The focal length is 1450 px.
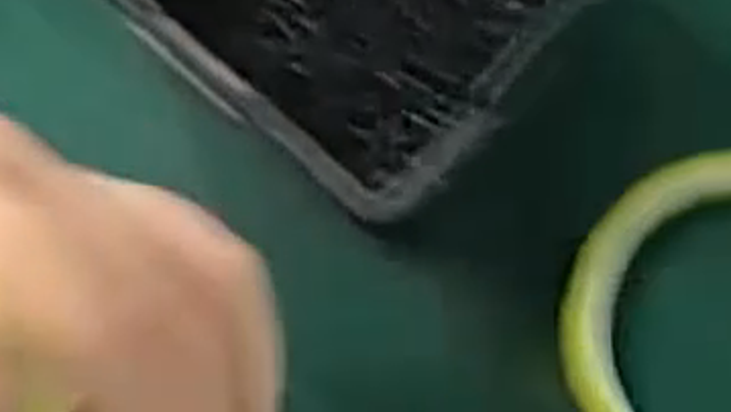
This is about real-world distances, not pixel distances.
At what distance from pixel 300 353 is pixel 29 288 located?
0.614 ft

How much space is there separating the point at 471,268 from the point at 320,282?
3.9 centimetres

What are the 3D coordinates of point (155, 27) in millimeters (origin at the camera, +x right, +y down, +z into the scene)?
(-46, -39, 322)

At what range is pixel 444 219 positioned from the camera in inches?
14.78

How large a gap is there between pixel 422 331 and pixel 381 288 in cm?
1.5

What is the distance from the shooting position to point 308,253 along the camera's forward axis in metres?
0.372

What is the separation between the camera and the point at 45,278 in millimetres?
191

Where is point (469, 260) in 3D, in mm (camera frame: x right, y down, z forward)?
(27, 14, 374)

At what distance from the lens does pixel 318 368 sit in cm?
37.3

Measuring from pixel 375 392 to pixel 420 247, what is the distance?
3.9cm

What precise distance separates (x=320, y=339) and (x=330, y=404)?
0.017 meters

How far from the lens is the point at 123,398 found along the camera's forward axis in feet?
0.625

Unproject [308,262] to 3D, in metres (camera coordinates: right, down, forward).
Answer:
(-0.015, 0.014, 0.372)

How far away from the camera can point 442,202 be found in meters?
0.375

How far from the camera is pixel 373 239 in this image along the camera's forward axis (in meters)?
0.373

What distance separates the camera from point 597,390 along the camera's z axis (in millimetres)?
347

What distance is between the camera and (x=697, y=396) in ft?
1.239

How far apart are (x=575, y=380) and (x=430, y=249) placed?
52mm
